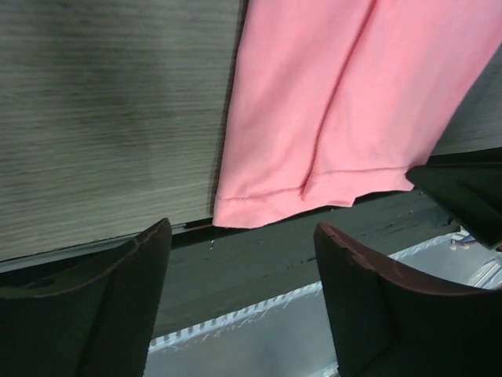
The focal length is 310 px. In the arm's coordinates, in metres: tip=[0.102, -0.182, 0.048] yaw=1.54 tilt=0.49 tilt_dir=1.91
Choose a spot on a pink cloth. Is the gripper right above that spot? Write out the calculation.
Pink cloth: pixel (351, 86)
Going straight down, the gripper lands at: (212, 178)
Gap right in the image ~ 0.090 m
Gap up in the image ~ 0.041 m
Image right, in the arm's axes = (cos(yaw), sin(yaw)) = (cos(1.54), sin(1.54)) = (0.031, 1.000)
Image up, in the arm's axes = (-sin(yaw), cos(yaw)) = (-1.000, 0.031)
Move = gap right * image right + gap up * image up = 0.090 * (0.031, 1.000) + 0.041 * (-1.000, 0.031) = (-0.038, 0.091) m
Goal = tip + move = (0.102, -0.182) + (-0.038, 0.091) = (0.064, -0.091) m
Distance to move = sqrt((-0.038)**2 + 0.091**2) = 0.099 m
Lined up (within 0.02 m)? 0.099 >= 0.02, so no
